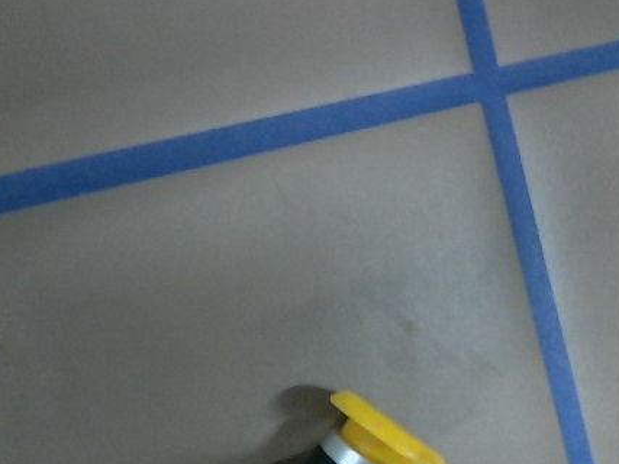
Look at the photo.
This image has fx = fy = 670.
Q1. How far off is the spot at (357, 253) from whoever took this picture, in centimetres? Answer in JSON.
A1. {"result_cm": 20.9}

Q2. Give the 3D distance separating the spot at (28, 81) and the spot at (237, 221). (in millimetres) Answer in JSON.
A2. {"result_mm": 67}

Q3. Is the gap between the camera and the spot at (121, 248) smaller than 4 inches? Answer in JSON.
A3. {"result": false}

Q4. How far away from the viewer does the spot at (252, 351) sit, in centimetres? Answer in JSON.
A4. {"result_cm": 19.9}

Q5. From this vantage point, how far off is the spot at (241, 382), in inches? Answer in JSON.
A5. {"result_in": 7.8}

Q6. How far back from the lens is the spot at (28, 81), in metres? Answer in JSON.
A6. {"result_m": 0.187}

